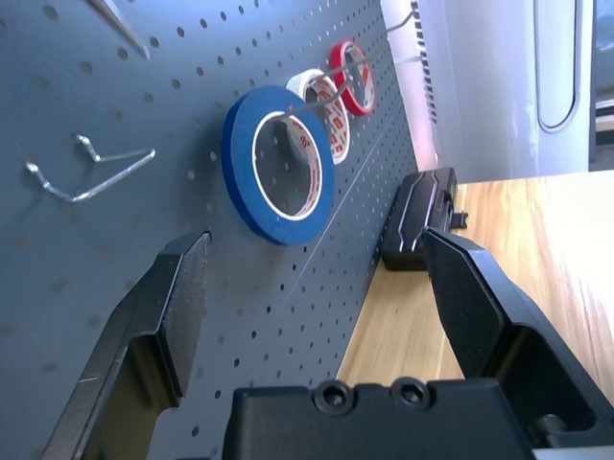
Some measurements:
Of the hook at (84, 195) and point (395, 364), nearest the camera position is the hook at (84, 195).
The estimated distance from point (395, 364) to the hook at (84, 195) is 32 centimeters.
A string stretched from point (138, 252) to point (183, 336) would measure 12 centimeters.
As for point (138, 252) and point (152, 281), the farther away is point (138, 252).
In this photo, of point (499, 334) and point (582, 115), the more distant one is point (582, 115).
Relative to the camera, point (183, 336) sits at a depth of 9 centimeters.
